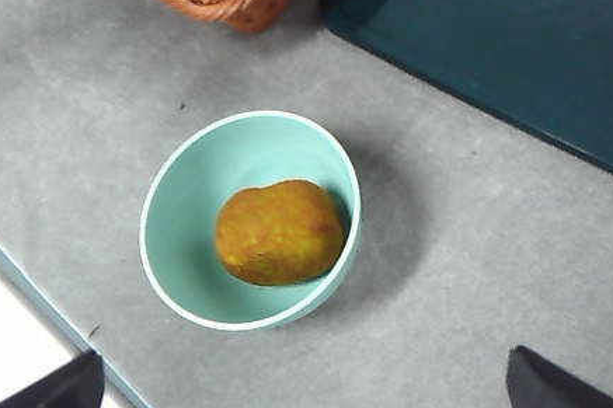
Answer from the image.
[request] I'm aiming for the large mint-teal glazed bowl located at (178, 250): left or right from here?
[reply] left
[request] Looking down the gripper's axis, how far ahead of the tips is the large mint-teal glazed bowl located at (178, 250), in mm? Number only.
[reply] 218
